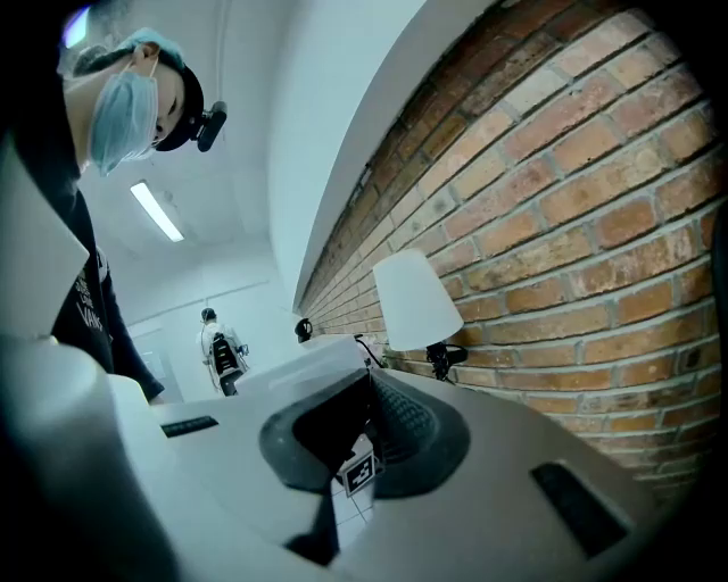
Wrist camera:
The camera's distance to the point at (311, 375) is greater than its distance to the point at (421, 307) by 7.1 centimeters.
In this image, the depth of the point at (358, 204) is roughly 58.9 centimeters.
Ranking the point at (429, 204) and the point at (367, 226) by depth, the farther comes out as the point at (367, 226).
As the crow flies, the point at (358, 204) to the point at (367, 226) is 9.6 centimeters.
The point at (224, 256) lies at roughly 258.2 centimeters from the camera.
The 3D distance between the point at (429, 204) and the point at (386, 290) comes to 22.4 centimeters.
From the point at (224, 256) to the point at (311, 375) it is 340.5 centimeters.
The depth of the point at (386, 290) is 33.7 centimeters.
